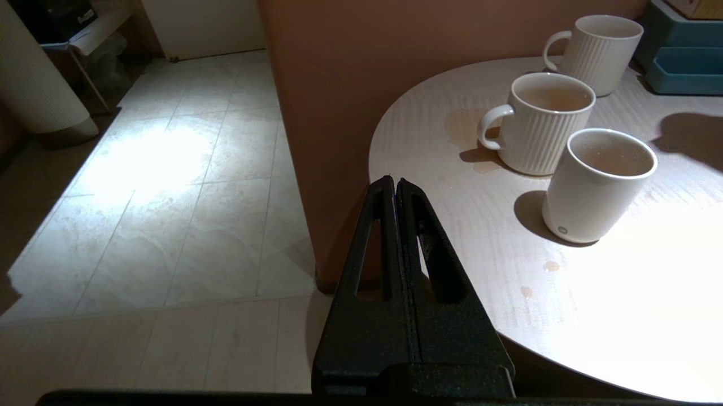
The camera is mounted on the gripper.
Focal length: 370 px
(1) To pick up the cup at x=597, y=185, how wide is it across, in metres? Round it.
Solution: roughly 0.07 m
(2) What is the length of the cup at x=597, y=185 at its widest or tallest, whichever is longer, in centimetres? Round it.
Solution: Roughly 12 cm at its longest.
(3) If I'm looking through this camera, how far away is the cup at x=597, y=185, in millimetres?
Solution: It's about 324 mm away.
